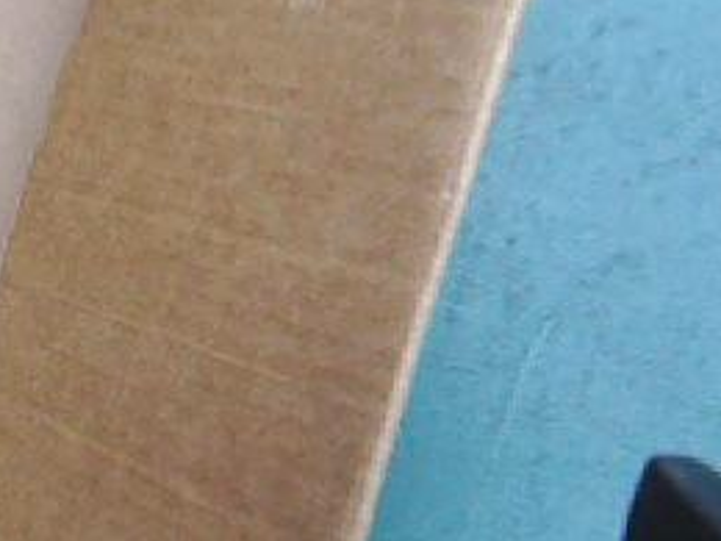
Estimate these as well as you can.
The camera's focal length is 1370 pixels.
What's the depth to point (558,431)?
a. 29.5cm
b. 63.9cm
a. 29.5cm

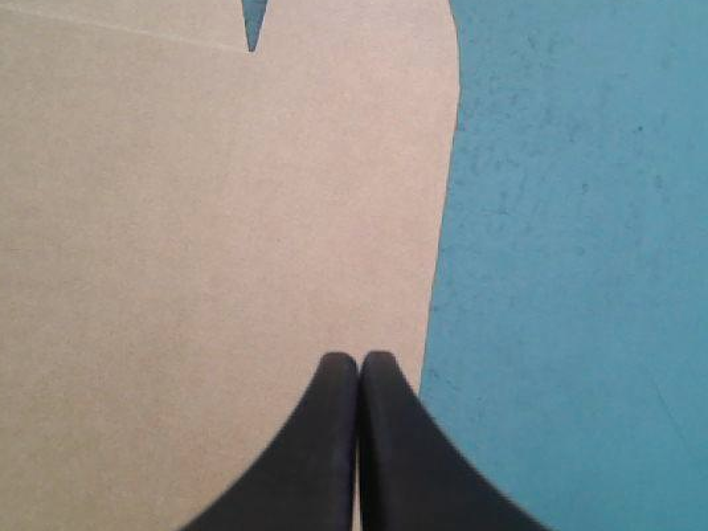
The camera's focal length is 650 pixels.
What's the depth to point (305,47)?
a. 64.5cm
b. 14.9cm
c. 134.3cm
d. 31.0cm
d. 31.0cm

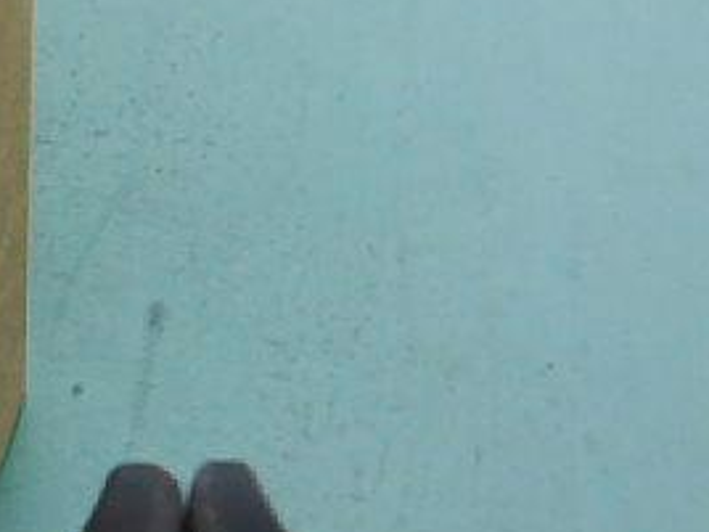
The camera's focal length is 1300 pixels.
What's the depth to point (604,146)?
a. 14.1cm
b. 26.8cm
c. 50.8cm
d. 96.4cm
c. 50.8cm

